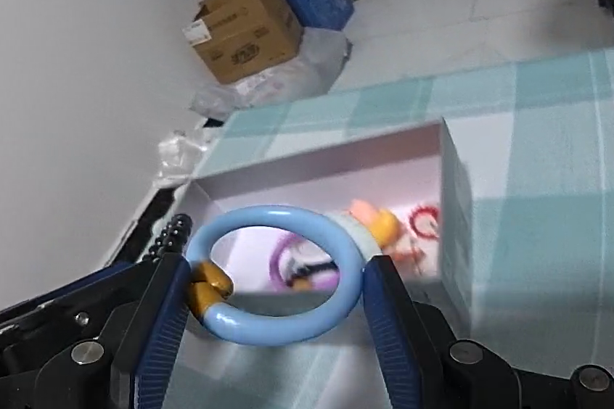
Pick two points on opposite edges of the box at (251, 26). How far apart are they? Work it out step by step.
Actual size ≈ 28.5 cm
Edge pixels: (200, 56), (287, 5)
Size in pixels = √((287 − 200)² + (56 − 5)²) = 101 px
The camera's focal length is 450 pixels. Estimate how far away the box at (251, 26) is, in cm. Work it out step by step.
Distance = focal length × actual size / size in pixels = 450 × 28.5 / 101 = 127.0 cm
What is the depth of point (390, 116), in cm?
34.8
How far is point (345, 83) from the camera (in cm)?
123.2
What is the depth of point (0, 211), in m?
0.867
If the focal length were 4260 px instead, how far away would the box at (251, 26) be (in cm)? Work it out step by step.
Distance = focal length × actual size / size in pixels = 4260 × 28.5 / 101 = 1202.1 cm
